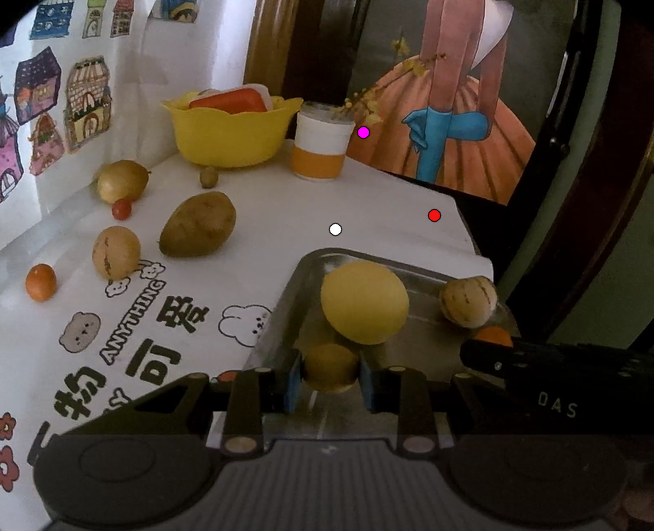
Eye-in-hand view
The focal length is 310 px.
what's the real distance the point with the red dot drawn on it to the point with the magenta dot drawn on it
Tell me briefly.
approx 41.9 centimeters
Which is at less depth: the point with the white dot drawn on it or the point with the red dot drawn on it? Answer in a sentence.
The point with the white dot drawn on it is closer.
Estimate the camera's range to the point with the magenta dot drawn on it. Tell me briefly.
Close to 72.2 centimeters.
